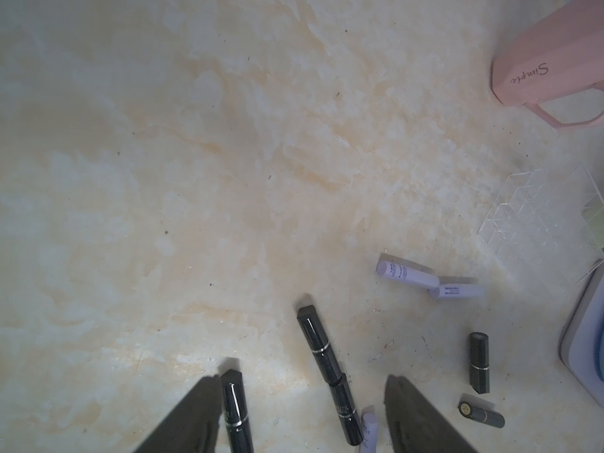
Q: I want to know how far the surface at (490, 323) is from the surface at (233, 359). Report lengths in m. Roughly is fine. Use a full sentence.
A: Between the surface at (490, 323) and the surface at (233, 359), the distance is 0.35 m.
Q: I want to know how far the surface at (264, 202) is from the surface at (358, 203). Report lengths in m. Roughly is fine. Use a full sentence.
A: Between the surface at (264, 202) and the surface at (358, 203), the distance is 0.10 m.
Q: I want to know how far the surface at (178, 429) is from the surface at (332, 296). Report lengths in m. Roughly is fine. Use a full sentence.
A: Between the surface at (178, 429) and the surface at (332, 296), the distance is 0.21 m.
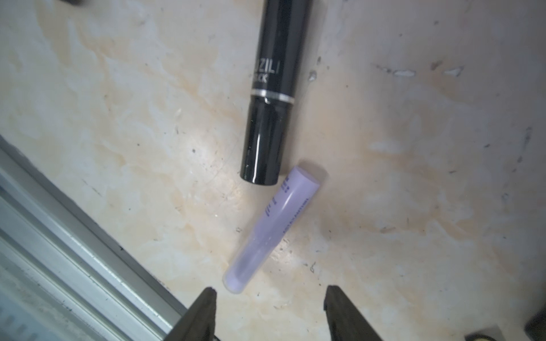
Q: I want to know how far the surface at (333, 27) is from the surface at (233, 93). Report lengths in m. Roughly is fine. Use a full sentence.
A: Between the surface at (333, 27) and the surface at (233, 93), the distance is 0.06 m.
Q: I want to know how far the surface at (47, 280) is from the surface at (493, 88). Report lengths in m. Roughly is fine. Use a full sentence.
A: Between the surface at (47, 280) and the surface at (493, 88), the distance is 0.29 m.
Q: I want to know how far the surface at (67, 11) is from the surface at (175, 237). Report lengths in m. Roughly is fine. Use a full sentence.
A: Between the surface at (67, 11) and the surface at (175, 237), the distance is 0.12 m.
